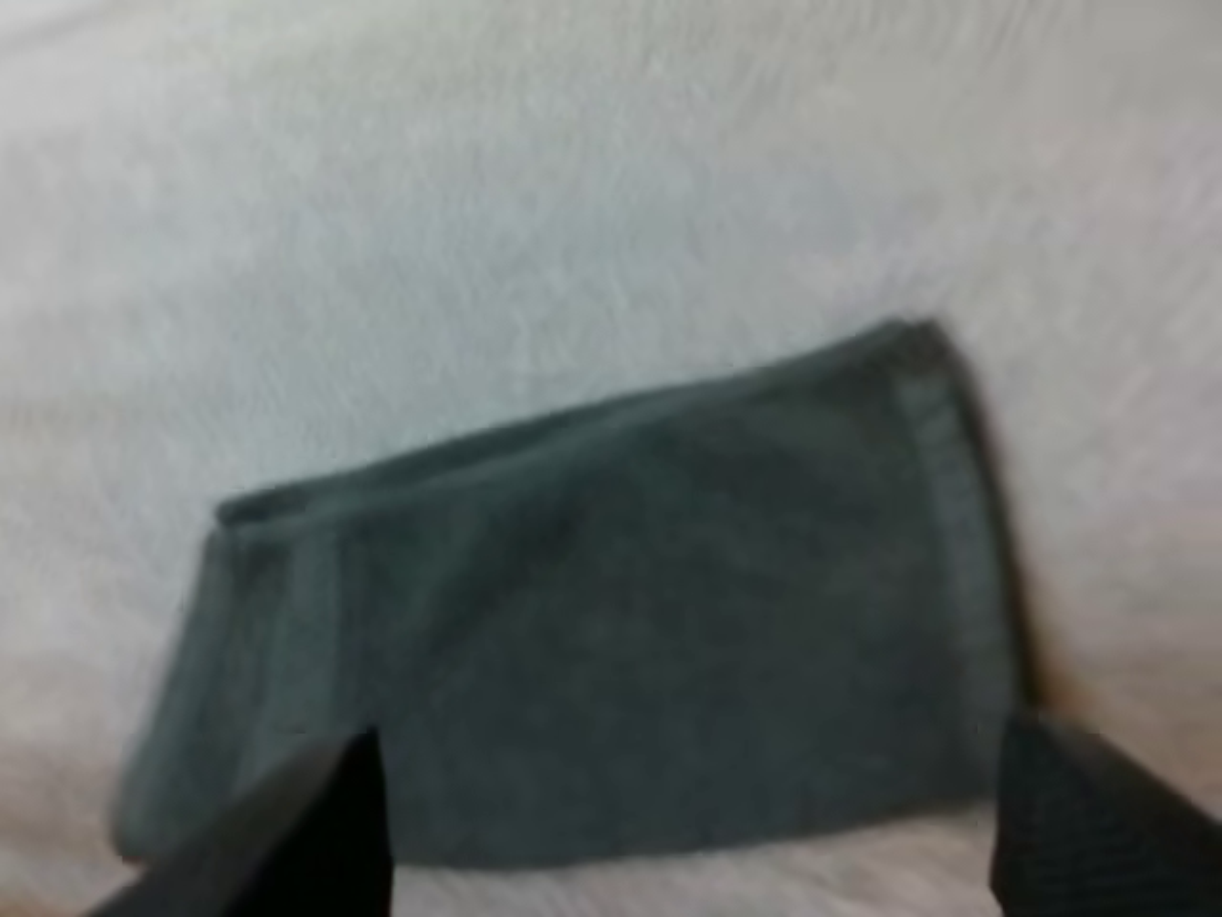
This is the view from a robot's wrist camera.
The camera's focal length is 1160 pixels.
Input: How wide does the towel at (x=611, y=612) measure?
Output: 14.6 centimeters
